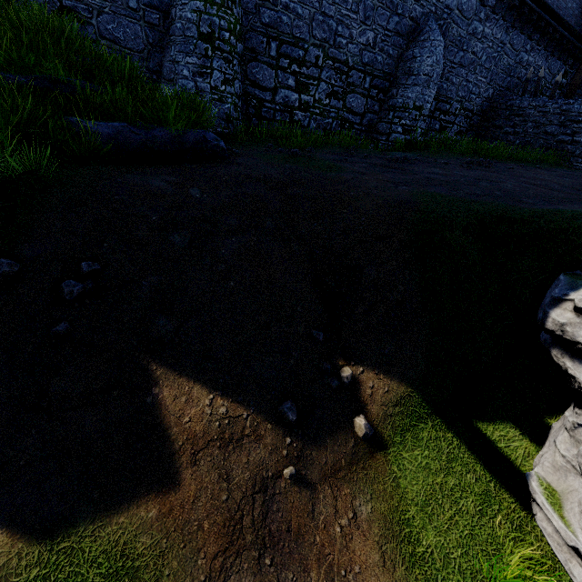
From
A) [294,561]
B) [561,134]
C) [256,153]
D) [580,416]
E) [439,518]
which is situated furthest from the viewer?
[561,134]

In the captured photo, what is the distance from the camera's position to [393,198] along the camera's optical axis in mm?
6422

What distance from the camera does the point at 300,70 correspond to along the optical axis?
12266mm

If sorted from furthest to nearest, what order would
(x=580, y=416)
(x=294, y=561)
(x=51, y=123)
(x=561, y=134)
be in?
(x=561, y=134)
(x=51, y=123)
(x=580, y=416)
(x=294, y=561)

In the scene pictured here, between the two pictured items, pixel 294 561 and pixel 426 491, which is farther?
pixel 426 491

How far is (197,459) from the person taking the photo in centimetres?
361

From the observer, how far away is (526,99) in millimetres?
16844

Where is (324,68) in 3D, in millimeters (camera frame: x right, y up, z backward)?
(1444, 9670, -12656)

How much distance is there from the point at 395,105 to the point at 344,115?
267 cm

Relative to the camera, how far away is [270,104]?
40.8 ft

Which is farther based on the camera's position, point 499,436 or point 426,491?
point 499,436

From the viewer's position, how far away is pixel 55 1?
8367mm

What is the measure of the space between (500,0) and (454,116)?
5.07 meters

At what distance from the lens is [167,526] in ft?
10.5

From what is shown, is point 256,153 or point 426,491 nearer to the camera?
point 426,491

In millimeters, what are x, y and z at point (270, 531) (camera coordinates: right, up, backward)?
(-250, -2935, -3551)

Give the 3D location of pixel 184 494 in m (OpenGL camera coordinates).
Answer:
(-1.24, -2.37, -3.39)

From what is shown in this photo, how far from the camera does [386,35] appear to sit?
13109 mm

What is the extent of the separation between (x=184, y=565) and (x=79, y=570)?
3.18ft

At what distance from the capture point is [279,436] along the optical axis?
4.16m

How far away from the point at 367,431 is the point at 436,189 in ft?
19.5

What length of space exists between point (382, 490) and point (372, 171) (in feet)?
25.1

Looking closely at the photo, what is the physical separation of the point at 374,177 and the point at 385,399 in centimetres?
565
